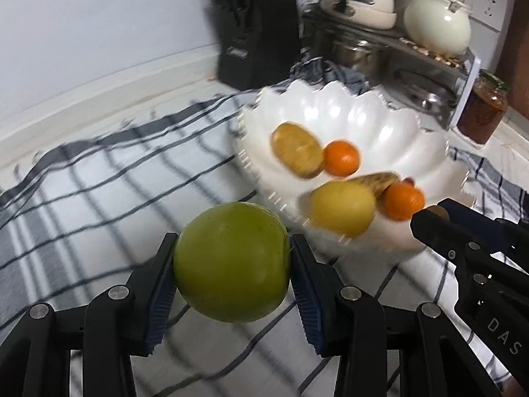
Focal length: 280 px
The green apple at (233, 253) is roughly 41 mm across.
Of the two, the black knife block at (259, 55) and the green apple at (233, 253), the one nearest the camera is the green apple.
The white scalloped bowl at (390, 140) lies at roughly 362 mm from the camera.
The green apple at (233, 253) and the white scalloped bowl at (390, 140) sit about 363 mm from each other.
